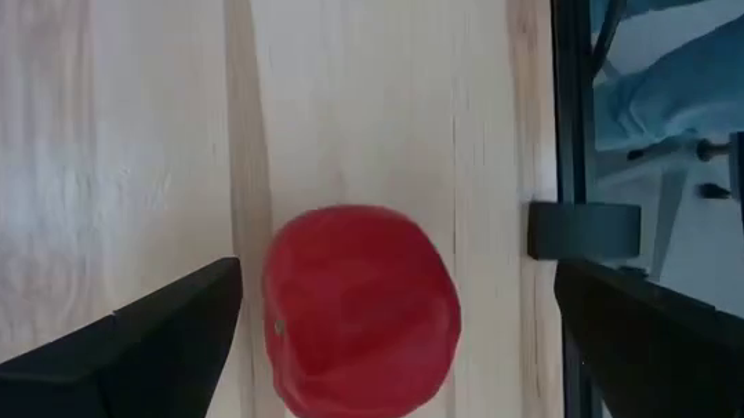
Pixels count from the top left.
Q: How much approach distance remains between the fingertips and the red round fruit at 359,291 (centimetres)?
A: ~0.8 centimeters
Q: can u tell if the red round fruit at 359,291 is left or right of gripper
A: Left
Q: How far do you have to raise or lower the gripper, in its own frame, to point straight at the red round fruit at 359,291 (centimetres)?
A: 1.0 centimeters down
